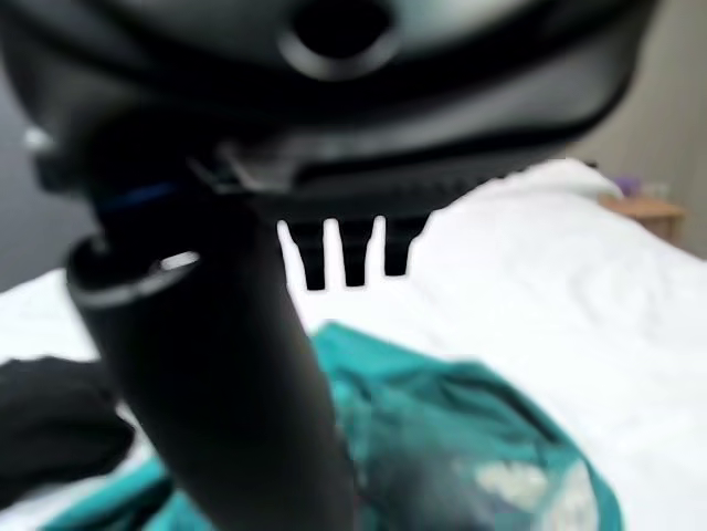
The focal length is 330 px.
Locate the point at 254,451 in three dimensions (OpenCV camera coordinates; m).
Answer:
(-0.025, 0.044, 0.084)

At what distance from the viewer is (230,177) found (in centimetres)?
6.3

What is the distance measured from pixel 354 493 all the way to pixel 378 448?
0.129 m

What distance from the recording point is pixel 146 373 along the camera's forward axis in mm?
68

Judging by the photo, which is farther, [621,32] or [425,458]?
[425,458]

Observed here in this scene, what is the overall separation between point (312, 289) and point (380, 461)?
0.160 m

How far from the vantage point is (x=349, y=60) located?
0.042 metres

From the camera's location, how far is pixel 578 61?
48 mm

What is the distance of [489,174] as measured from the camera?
2.58 inches

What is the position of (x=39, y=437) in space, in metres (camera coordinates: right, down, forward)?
(-0.256, 0.131, 0.269)

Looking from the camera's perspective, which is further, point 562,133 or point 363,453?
point 363,453

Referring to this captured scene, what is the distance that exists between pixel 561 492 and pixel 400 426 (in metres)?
0.107

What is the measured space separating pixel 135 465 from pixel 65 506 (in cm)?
5.5

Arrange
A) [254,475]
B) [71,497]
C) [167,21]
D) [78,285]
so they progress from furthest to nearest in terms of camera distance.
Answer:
[71,497] → [254,475] → [78,285] → [167,21]

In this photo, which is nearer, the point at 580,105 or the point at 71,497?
the point at 580,105

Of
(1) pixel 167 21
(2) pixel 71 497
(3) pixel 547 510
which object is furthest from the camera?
(2) pixel 71 497

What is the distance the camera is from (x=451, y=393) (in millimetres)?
281

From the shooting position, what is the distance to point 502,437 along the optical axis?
23.8 centimetres

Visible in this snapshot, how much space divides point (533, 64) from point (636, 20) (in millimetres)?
18

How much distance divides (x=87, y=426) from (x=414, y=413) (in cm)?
27.6

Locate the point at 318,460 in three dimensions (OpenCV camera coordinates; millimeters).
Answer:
(-10, 55, 99)

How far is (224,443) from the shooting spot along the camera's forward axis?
0.079 metres

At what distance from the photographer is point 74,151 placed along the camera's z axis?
0.055 meters
